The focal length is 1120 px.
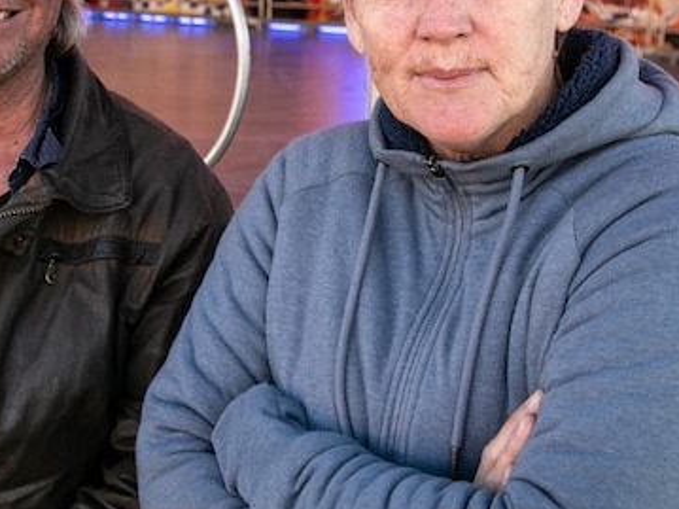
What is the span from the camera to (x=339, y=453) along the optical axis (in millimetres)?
1001

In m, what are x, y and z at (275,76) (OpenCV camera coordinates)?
(-0.51, -1.40, 8.79)

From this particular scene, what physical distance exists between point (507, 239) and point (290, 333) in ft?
0.82

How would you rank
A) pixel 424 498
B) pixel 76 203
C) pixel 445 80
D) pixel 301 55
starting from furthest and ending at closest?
pixel 301 55, pixel 76 203, pixel 445 80, pixel 424 498

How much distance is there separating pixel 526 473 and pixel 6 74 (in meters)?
0.84

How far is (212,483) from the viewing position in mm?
1115

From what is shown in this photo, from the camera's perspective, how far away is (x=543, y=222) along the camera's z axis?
1.04 m

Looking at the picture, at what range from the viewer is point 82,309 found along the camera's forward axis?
52.4 inches

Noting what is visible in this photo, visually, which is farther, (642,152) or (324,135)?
(324,135)

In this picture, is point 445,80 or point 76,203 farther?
point 76,203

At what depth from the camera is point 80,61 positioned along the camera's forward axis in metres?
1.50

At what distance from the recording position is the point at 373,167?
1182 millimetres

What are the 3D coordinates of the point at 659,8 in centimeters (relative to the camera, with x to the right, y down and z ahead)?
(426, -329, 1510)

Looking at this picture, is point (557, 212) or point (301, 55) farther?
point (301, 55)

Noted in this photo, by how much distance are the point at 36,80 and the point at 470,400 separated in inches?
29.8

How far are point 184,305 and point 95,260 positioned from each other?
0.13 metres

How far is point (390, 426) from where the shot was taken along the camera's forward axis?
1058 mm

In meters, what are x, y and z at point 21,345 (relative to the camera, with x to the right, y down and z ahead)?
(-0.37, 0.11, 1.31)

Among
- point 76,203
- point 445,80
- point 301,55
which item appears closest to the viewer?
point 445,80

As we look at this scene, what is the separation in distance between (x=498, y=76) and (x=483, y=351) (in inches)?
10.4

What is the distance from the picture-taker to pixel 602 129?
103cm

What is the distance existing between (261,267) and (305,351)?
123 mm

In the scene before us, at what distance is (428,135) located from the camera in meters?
1.11
